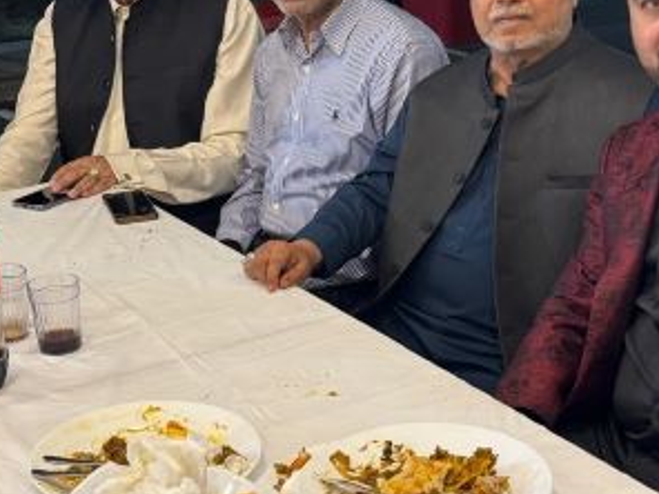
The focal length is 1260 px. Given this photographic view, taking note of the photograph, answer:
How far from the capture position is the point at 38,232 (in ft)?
8.66

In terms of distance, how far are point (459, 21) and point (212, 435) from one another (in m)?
6.06

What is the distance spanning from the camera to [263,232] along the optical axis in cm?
305

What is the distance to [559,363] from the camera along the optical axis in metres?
2.07

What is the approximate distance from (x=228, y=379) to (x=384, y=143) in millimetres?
995

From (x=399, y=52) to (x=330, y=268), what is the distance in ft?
2.04

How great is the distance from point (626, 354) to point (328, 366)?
0.48m

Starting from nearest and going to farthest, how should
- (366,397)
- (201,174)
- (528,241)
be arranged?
(366,397) < (528,241) < (201,174)

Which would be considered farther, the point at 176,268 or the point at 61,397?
the point at 176,268

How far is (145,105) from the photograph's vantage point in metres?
3.33

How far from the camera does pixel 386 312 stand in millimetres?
2618

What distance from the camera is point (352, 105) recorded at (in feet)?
9.44

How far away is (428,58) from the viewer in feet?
9.36

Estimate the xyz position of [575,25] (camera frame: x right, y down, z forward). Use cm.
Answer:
(47, -42, 246)

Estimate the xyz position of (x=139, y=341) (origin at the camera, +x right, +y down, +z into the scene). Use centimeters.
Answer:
(-31, 15, 200)

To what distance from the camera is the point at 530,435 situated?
1581mm

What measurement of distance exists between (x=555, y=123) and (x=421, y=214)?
0.32 metres

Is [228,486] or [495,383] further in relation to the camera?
[495,383]

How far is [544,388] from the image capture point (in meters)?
2.06

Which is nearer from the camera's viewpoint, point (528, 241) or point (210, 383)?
point (210, 383)

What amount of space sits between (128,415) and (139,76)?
1792mm

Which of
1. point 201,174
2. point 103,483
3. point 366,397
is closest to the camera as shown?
point 103,483

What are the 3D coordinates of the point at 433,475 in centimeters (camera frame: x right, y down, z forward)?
(11, 25, 138)
